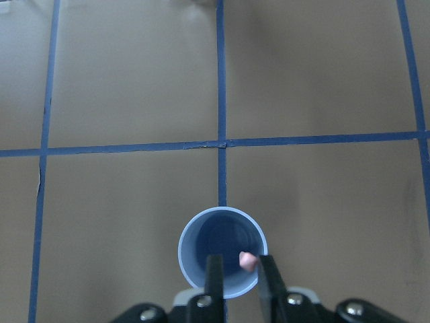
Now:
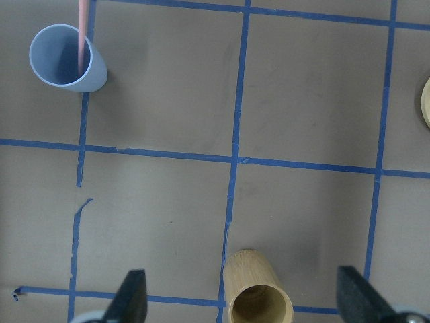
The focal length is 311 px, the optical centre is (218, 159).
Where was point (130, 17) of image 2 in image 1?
[271, 162]
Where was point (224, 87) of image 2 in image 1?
[413, 241]
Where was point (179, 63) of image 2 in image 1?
[344, 215]
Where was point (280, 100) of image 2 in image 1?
out of view
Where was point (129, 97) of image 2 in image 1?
[282, 269]
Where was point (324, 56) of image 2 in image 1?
out of view
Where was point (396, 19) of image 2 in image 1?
out of view
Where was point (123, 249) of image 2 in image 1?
out of view
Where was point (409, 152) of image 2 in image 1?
out of view
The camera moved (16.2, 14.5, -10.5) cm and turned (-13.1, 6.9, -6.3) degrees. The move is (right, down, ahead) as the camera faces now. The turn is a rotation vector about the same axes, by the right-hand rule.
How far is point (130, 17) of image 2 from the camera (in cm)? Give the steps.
In image 1: (271, 162)
Lens distortion: small
Without the rotation = (271, 162) rotated by (13.1, -6.9, 6.3) degrees = (237, 94)
Parallax in x = 237 - 130 = 107 px
Pixels from centre = 237 - 218 = 19 px
Depth = (focal length * move right - pixels from centre * move ahead) / parallax = (311 * 16.2 - 19 * (-10.5)) / 107 = (5038.2 - (-199.5)) / 107 = 5237.7 / 107 = 49.0 cm
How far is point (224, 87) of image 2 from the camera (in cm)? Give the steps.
In image 1: (413, 241)
Lens distortion: small
Without the rotation = (413, 241) rotated by (13.1, -6.9, 6.3) degrees = (353, 182)
Parallax in x = 353 - 224 = 129 px
Pixels from centre = 353 - 218 = 135 px
Depth = (focal length * move right - pixels from centre * move ahead) / parallax = (311 * 16.2 - 135 * (-10.5)) / 129 = (5038.2 - (-1417.5)) / 129 = 6455.7 / 129 = 50.0 cm
